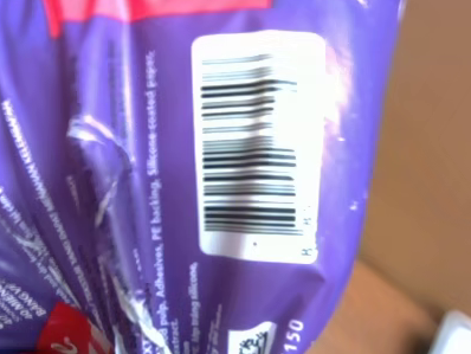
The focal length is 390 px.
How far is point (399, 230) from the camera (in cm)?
60.5
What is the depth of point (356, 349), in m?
0.58
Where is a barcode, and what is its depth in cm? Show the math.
Location: (258, 171)
Opposite edges: (258, 32), (258, 259)
Size in the image = 259 - 32 = 227 px
Real size ≈ 3.7 cm
Depth = focal length × real size / size in the image = 390 × 3.7 / 227 = 6.4 cm
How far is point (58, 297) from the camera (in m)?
0.08
